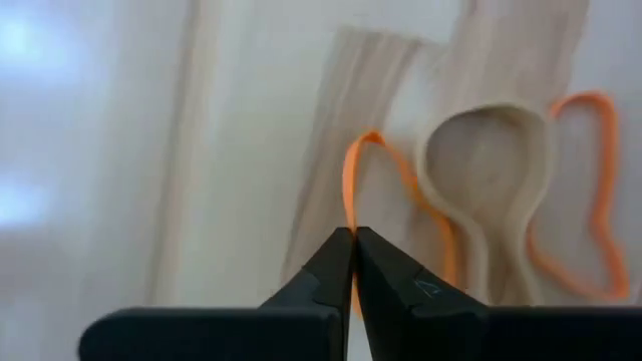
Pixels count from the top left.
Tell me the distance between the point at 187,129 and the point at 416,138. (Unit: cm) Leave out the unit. 8.9
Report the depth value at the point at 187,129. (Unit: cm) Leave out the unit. 12.8
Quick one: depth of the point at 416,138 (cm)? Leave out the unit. 12.0
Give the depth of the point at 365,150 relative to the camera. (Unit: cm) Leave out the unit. 12.2
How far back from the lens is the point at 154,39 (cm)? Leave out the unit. 12.6
